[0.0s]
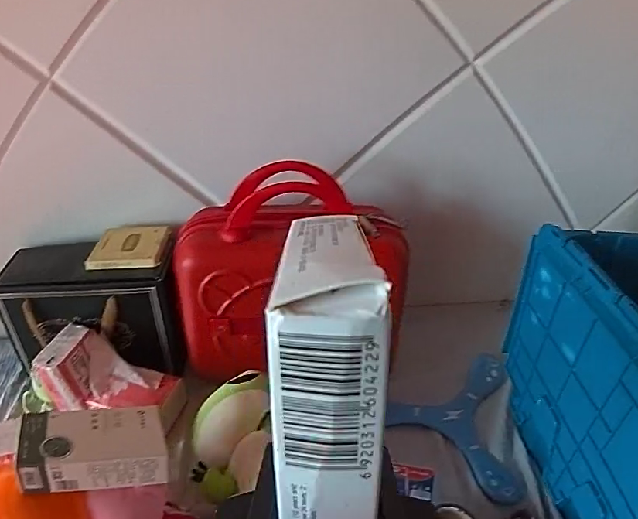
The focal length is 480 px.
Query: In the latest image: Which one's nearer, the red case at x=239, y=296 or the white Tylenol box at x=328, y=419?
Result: The white Tylenol box
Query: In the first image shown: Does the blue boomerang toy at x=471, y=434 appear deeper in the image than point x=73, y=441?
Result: Yes
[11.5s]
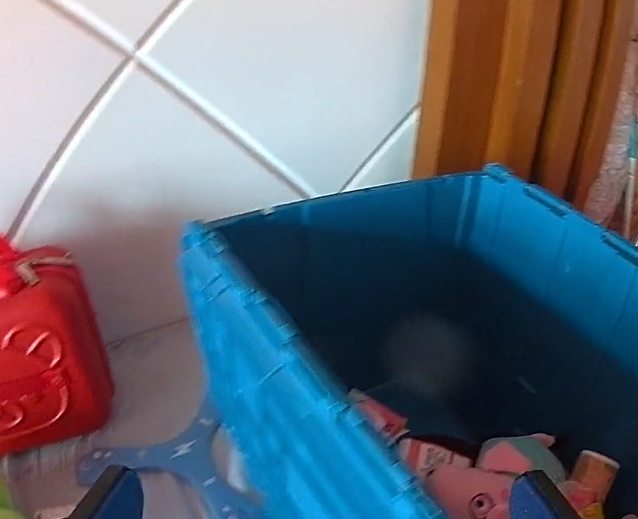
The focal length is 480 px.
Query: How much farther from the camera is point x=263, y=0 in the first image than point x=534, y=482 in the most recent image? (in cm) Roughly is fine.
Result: 47 centimeters
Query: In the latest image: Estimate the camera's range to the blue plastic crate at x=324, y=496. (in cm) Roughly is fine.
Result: 24 centimeters
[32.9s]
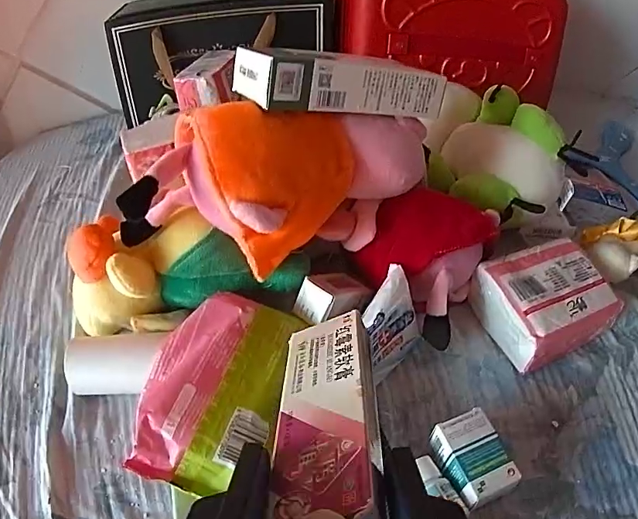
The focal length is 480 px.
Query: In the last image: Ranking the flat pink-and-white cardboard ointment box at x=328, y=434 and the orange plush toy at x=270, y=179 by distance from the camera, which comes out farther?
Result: The orange plush toy
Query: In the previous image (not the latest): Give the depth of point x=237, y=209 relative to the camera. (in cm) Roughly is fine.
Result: 75 centimeters
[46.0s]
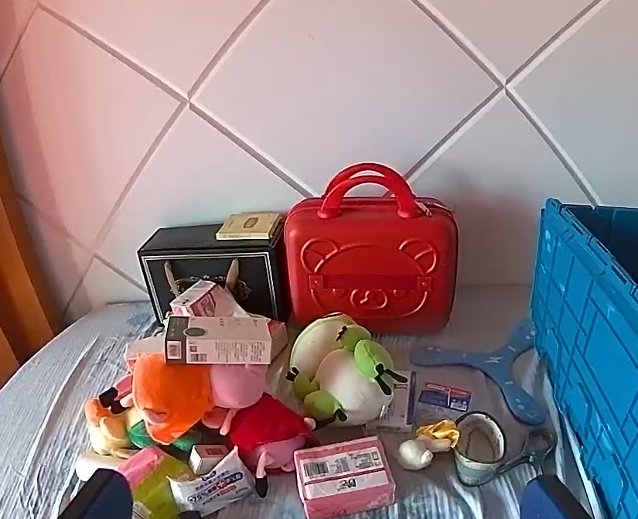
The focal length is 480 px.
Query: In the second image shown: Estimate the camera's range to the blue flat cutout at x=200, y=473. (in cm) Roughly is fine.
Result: 52 centimeters
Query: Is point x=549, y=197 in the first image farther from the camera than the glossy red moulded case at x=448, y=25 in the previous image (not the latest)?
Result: Yes
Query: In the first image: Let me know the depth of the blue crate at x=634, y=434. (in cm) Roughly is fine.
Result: 32 centimeters
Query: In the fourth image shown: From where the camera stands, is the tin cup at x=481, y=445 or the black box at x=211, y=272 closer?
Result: The tin cup
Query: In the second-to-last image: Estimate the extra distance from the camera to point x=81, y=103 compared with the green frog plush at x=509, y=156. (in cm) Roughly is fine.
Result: 27 centimeters
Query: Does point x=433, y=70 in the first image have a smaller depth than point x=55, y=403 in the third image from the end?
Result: No
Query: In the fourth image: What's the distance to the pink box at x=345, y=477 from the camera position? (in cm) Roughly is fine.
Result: 55 centimeters
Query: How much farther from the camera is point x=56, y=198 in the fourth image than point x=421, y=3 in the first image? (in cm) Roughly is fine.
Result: 38 centimeters
